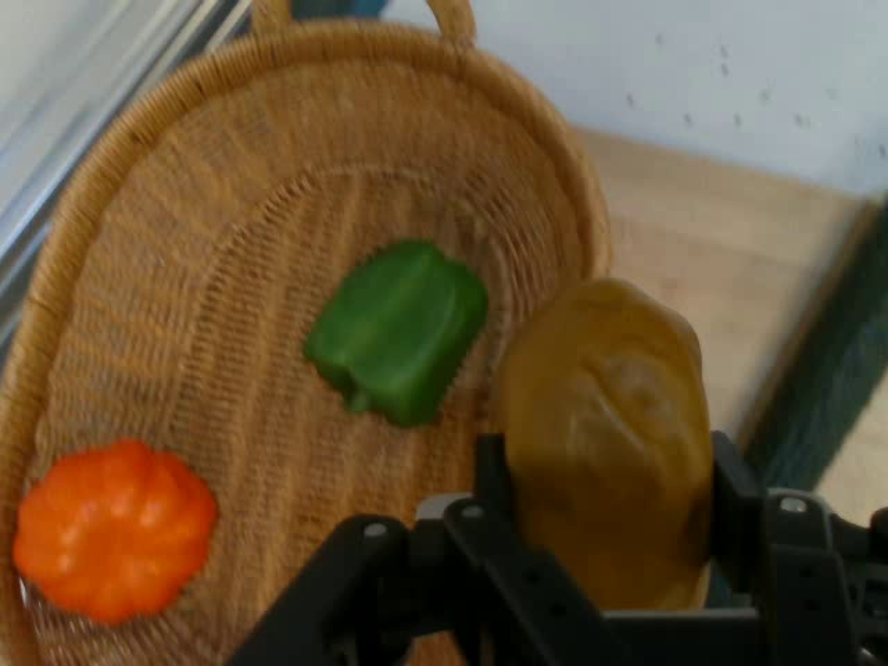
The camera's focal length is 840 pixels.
1. Can you tell how far the orange pumpkin-shaped vegetable at (111, 525) is from the camera?
approx. 36.0 cm
2. How far is the orange pumpkin-shaped vegetable at (111, 525) to the green bell pepper at (400, 329)?
approx. 14.8 cm
3. How far should the jaws open to grab the orange pumpkin-shaped vegetable at (111, 525)?
approx. 7.8 cm
